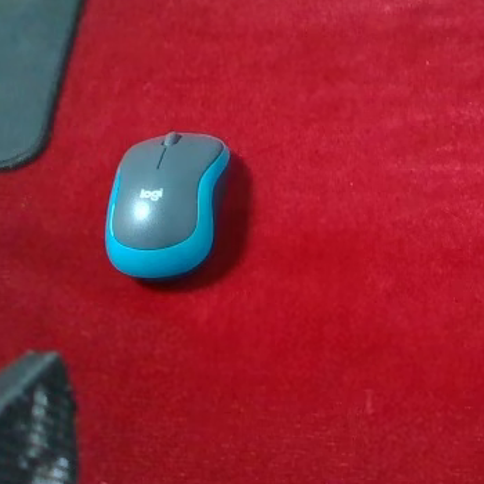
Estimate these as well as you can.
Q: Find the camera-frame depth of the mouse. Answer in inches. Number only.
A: 16.6
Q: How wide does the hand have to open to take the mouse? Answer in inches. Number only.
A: 2.1
